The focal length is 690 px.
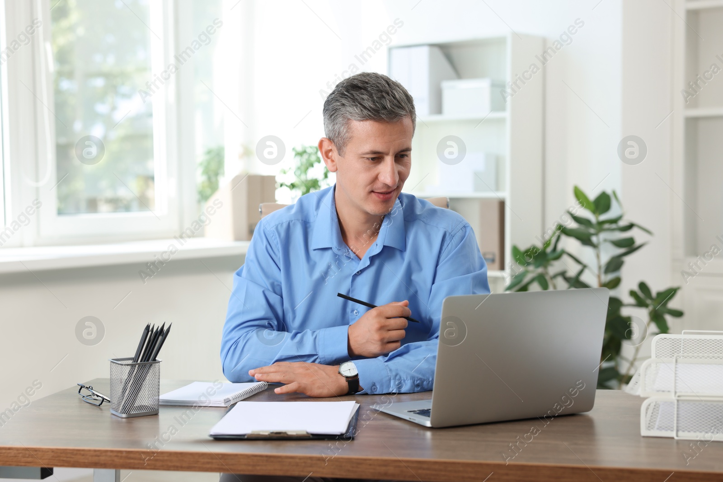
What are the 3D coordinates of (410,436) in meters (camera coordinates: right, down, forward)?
(0.07, 0.30, 1.05)

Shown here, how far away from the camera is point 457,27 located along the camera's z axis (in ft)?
12.1

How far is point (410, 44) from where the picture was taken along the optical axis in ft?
11.6

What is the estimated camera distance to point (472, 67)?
3664 mm

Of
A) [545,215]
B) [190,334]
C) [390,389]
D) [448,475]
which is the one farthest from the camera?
[545,215]

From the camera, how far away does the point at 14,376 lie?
91.0 inches

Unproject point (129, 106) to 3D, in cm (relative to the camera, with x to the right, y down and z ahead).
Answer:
(-104, -60, 307)

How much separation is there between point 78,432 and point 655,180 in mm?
2857

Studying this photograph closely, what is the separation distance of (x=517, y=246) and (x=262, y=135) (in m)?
1.48

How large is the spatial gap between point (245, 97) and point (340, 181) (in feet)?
7.02

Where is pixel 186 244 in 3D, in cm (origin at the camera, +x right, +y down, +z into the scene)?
(-78, 1, 307)

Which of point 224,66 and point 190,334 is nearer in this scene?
point 190,334

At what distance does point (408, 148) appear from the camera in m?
1.65

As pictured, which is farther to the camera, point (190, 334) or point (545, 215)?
point (545, 215)

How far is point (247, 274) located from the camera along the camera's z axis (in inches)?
66.2

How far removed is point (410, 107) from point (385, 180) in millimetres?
193

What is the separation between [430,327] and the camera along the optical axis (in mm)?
1608

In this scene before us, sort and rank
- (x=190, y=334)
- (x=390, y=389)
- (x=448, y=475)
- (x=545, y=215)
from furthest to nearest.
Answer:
(x=545, y=215) > (x=190, y=334) > (x=390, y=389) > (x=448, y=475)

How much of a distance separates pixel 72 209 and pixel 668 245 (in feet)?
8.79

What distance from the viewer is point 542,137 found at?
3.48 metres

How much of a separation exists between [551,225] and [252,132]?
1.66 metres

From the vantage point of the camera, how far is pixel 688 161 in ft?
10.7

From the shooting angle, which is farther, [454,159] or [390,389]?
[454,159]
